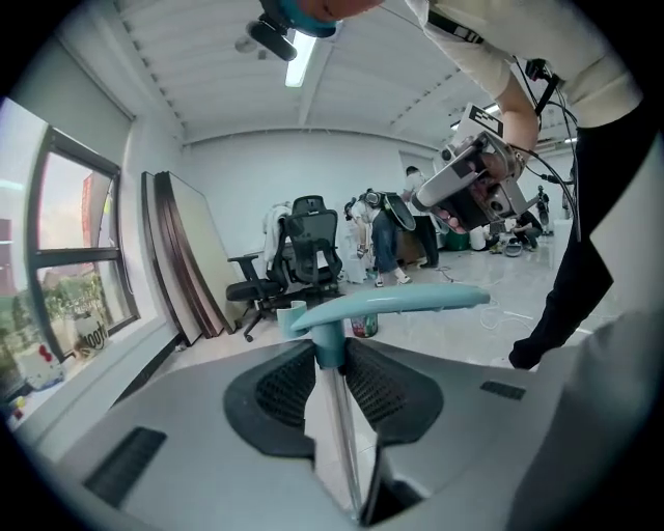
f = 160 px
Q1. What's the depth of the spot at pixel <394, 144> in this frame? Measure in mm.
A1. 3012 millimeters

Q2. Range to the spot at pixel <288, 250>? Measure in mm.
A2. 1687 millimeters

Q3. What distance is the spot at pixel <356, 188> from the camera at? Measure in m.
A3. 2.801 meters

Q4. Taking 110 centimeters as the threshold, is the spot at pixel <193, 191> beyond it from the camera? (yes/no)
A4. Yes

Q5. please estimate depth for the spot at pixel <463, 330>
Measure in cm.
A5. 87.9 centimeters

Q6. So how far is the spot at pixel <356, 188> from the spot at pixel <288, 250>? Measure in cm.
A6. 194.8 centimeters

